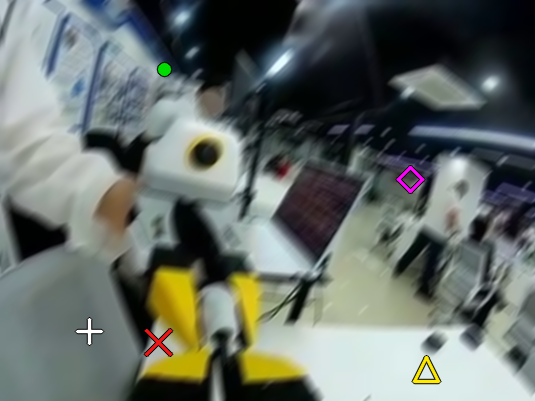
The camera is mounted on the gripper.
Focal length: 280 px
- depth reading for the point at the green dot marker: 385.7 cm
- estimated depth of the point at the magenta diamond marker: 531.1 cm
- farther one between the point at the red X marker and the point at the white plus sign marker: the point at the red X marker
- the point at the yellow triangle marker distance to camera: 53.9 cm
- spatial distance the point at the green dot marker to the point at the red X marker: 439.8 cm
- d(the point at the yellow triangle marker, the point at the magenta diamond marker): 552.1 cm
